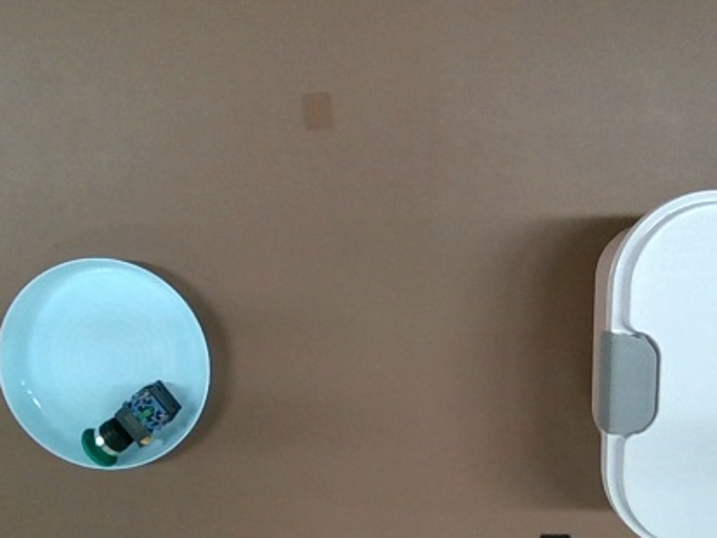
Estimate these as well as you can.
Which is closer to where the photo was taken from, the point at (714, 325) or the point at (113, 205)?
a: the point at (113, 205)
b: the point at (714, 325)
b
I need to know if the point at (445, 98) is closer than 90 cm to the camera.
a: Yes
b: No
a
The point at (179, 238) or the point at (646, 478): which one is nearer the camera?
a: the point at (179, 238)
b: the point at (646, 478)
b
Quick one: depth of the point at (634, 125)?
a: 54 cm
b: 81 cm
a
What's the z-distance of the point at (611, 139) from the camera?
a: 99 cm
b: 54 cm
c: 322 cm
d: 178 cm
b
Please determine how far apart the point at (113, 205) and the point at (611, 139) are.
a: 11 cm
b: 21 cm
c: 42 cm
d: 83 cm
c
What is the direct line distance between the point at (445, 98) and the point at (179, 238)?
a: 14 cm
b: 25 cm
c: 8 cm
b
